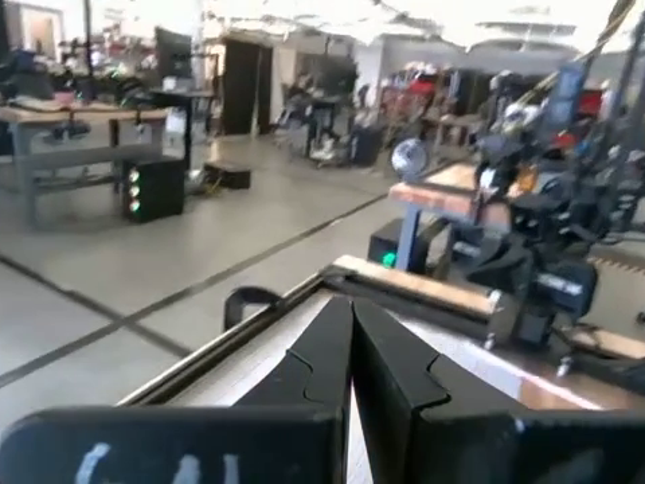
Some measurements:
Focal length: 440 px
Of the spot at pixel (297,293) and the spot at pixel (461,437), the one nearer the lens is the spot at pixel (461,437).
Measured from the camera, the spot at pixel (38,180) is 3.36m away.
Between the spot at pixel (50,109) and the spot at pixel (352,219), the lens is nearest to the spot at pixel (50,109).
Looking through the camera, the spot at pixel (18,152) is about 3.02m away.
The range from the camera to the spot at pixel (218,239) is 3.43m.
